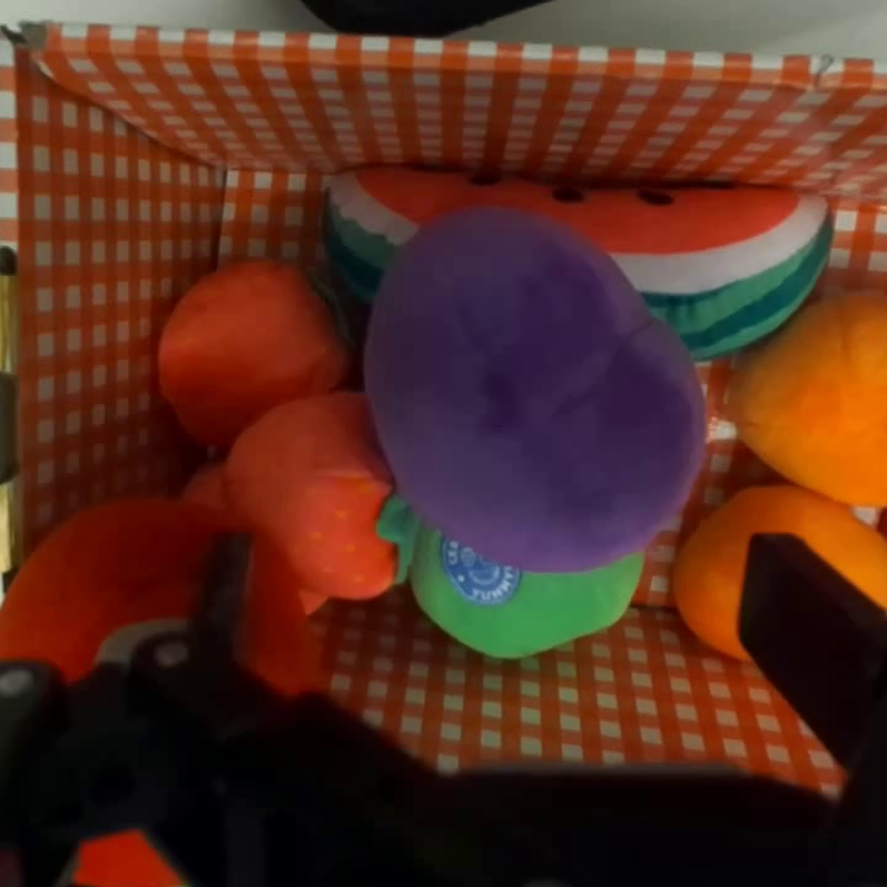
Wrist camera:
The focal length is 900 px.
Could you work out the distance between the watermelon slice at (x=717, y=250) and the purple plum toy at (x=531, y=380)?
Answer:
3.3 inches
What would you say the width of the purple plum toy is?
Answer:
3.1 inches
Find the depth of the purple plum toy.
Answer:
6.7 inches
